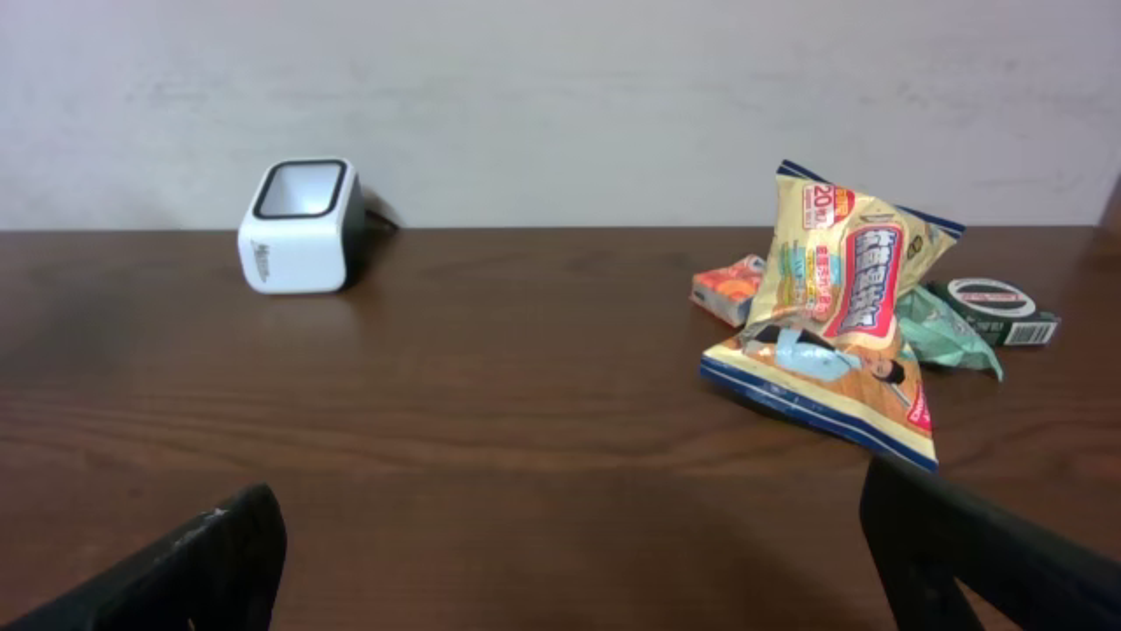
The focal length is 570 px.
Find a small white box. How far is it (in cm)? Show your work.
Pixel: (302, 223)
Endpoints: (302, 160), (302, 293)
Span in the image = 293 - 160 = 133 px
Real span ≈ 12.1 cm
Distance from the camera = focal length · real span / span in the image = 570 · 12.1 / 133 = 51.9 cm
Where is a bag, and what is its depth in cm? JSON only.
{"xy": [848, 300], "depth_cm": 35.3}
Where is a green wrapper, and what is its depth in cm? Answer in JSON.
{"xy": [948, 333], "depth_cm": 37.1}
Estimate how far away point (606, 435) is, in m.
0.346
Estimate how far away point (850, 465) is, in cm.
32.2
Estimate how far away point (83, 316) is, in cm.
47.4
